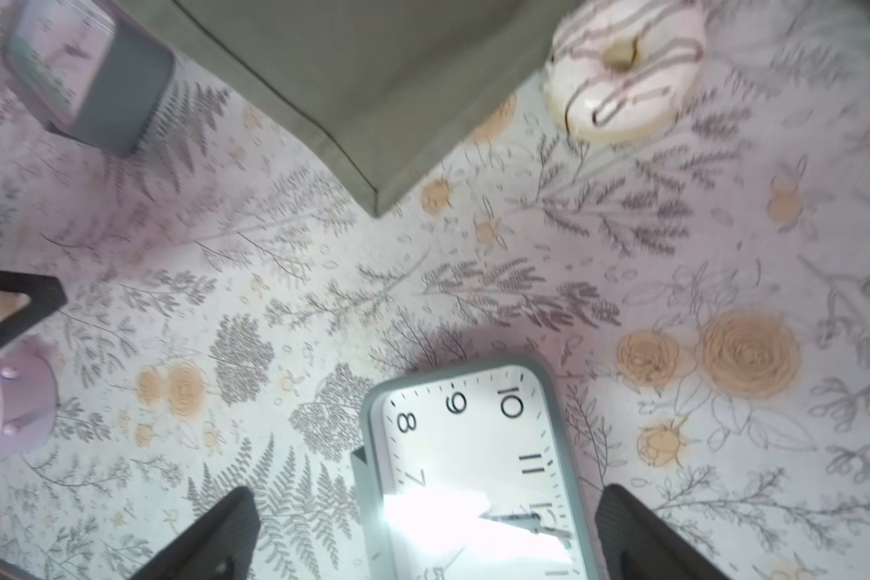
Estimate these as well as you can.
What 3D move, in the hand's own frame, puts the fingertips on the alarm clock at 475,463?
It's 0.9 inches to the right, 2.2 inches down and 2.5 inches forward.

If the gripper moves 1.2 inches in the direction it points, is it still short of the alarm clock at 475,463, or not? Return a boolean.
True

